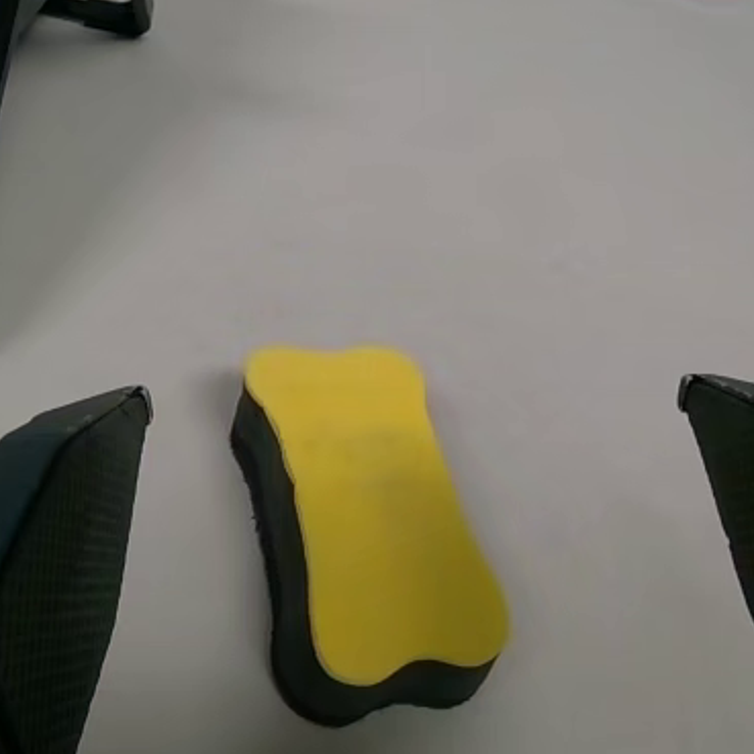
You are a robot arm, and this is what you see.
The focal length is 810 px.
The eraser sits 127 mm from the camera.
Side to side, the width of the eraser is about 35 mm.
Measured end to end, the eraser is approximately 65 mm.
